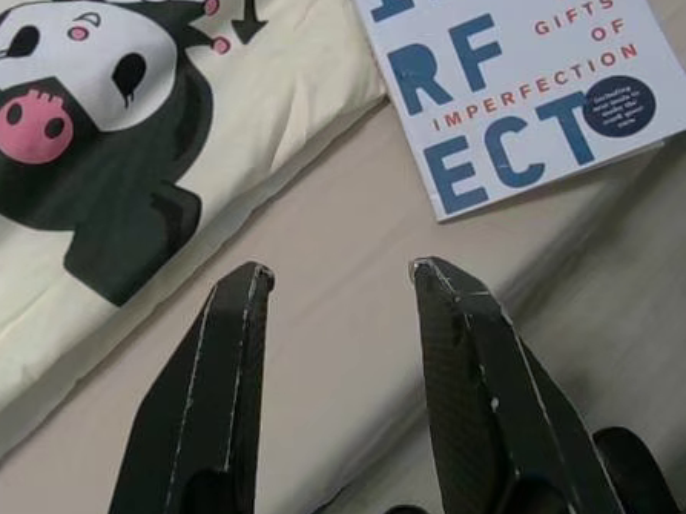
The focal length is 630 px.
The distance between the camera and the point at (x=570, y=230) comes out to 0.363 m.
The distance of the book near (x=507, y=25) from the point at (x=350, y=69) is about 0.089 m.
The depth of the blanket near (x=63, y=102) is 0.295 m.
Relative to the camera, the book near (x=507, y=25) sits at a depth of 0.338 m.
